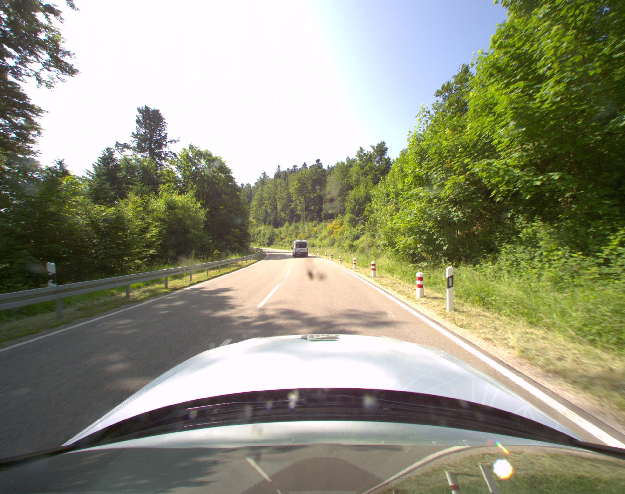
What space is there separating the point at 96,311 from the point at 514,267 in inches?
452

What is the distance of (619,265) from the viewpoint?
191 inches

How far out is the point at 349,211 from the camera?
41548mm

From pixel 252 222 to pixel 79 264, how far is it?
2064 inches

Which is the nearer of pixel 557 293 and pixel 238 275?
pixel 557 293

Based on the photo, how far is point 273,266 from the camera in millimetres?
19508

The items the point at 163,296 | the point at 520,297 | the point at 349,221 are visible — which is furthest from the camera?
the point at 349,221

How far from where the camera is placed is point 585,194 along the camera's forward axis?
5.75m

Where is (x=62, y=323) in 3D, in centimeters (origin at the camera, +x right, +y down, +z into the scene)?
(-556, 167, 511)

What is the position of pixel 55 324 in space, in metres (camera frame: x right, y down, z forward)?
(-5.64, 1.67, 5.04)

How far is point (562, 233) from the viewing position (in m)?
6.03

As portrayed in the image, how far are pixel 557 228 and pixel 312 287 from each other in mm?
7495

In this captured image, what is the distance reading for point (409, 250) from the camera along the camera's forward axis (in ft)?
34.8

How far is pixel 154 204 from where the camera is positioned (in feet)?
64.9

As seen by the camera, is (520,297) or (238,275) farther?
(238,275)

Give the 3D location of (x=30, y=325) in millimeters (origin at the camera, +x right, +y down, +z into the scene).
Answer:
(-6076, 1666, 4969)

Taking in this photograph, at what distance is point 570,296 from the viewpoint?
15.0 feet

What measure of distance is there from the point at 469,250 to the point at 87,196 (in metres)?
20.4

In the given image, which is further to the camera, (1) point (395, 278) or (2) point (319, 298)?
(1) point (395, 278)

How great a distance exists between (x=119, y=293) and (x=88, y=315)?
3.92 m

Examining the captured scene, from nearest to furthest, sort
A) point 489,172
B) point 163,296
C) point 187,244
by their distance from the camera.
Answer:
point 489,172 → point 163,296 → point 187,244

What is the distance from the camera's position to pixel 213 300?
7070mm

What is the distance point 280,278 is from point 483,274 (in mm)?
8384
